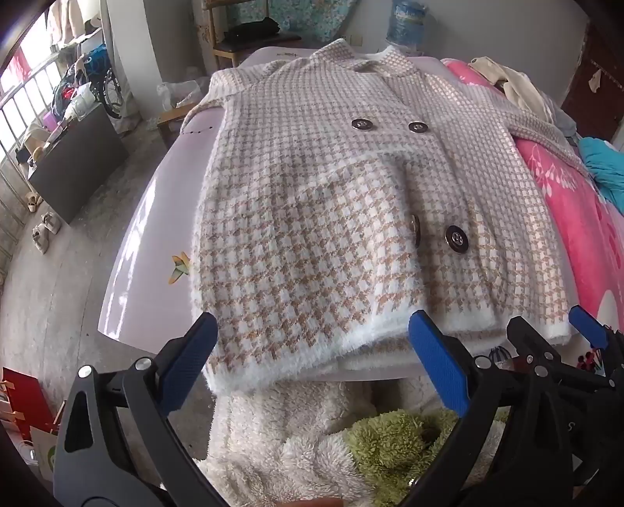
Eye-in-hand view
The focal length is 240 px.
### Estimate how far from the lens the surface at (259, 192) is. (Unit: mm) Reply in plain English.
Looking through the camera, the surface at (259, 192) is about 193mm away.

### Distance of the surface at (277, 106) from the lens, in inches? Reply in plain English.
Seen from the camera, the surface at (277, 106) lies at a depth of 11.0in.

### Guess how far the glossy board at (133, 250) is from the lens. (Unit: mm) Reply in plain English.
From where the picture was taken, the glossy board at (133, 250) is about 195mm away.

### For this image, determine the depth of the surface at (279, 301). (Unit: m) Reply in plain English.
The z-distance from the camera to the surface at (279, 301) is 0.157m.

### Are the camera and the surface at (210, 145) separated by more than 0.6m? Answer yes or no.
no

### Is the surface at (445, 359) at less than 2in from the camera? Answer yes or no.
no

